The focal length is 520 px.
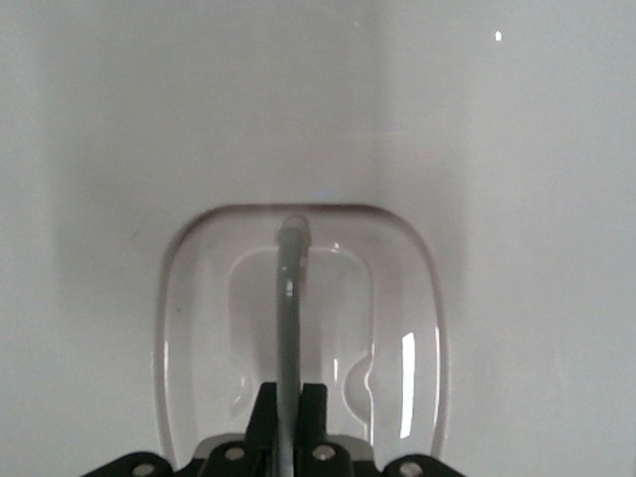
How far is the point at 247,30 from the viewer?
0.185 meters

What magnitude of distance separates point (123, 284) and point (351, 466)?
12.6cm

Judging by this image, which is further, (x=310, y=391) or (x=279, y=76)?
(x=279, y=76)

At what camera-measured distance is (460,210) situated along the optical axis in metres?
0.196

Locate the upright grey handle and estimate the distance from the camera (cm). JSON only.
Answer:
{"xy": [289, 310], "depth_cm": 18.0}

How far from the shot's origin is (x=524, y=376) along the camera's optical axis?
0.201 meters

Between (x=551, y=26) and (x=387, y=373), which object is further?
(x=387, y=373)

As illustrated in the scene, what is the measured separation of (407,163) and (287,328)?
75 mm

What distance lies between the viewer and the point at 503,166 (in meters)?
0.192

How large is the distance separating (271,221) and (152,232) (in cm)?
4.6

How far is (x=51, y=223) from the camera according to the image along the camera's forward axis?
196mm

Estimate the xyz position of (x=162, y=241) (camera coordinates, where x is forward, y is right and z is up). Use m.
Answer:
(0.203, -0.060, -0.001)

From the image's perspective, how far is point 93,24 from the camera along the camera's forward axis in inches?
7.19

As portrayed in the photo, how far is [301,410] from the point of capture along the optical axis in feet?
0.475

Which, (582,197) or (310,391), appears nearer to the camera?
(310,391)

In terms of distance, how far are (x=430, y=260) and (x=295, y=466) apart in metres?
0.106

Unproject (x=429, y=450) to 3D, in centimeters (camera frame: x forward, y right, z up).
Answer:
(20.4, 4.4, -8.3)

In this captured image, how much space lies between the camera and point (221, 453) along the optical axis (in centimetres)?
11.9
